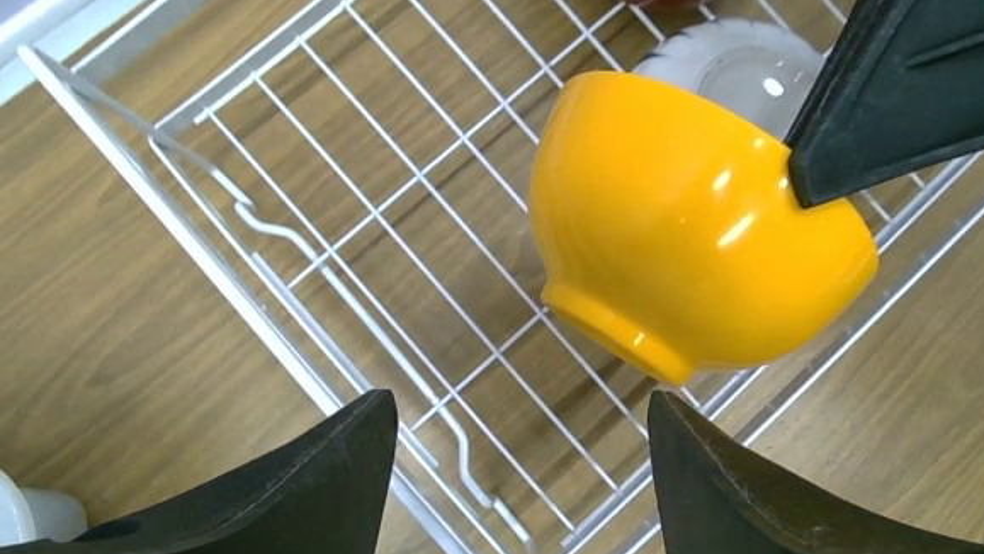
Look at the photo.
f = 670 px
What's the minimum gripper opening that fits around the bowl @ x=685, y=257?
9.4 centimeters
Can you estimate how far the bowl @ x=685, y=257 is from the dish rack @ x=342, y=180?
23.8 centimeters
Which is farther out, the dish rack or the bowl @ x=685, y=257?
the dish rack
